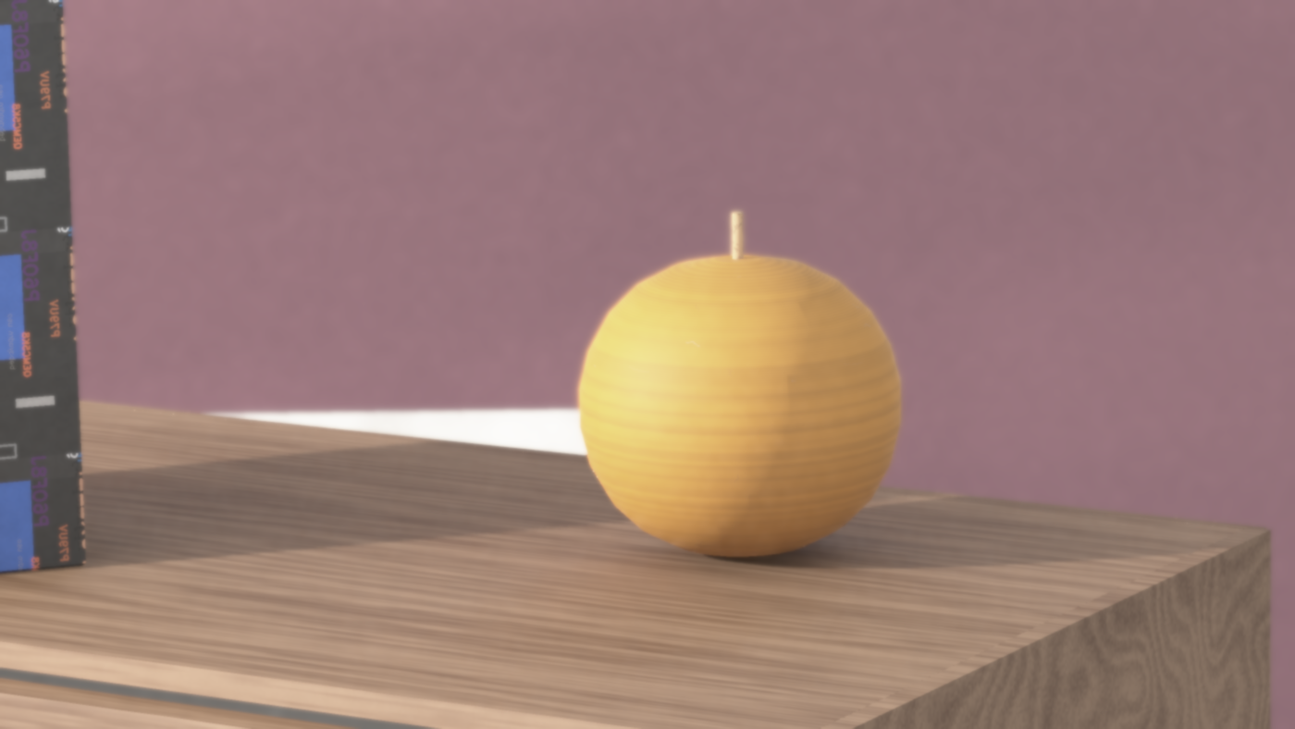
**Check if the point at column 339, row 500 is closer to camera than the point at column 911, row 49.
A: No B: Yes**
B: Yes

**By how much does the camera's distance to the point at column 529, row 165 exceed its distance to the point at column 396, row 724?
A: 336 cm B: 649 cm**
A: 336 cm

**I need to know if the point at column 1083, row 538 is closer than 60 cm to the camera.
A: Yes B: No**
B: No

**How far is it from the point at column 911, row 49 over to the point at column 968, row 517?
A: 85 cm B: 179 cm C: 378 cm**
C: 378 cm

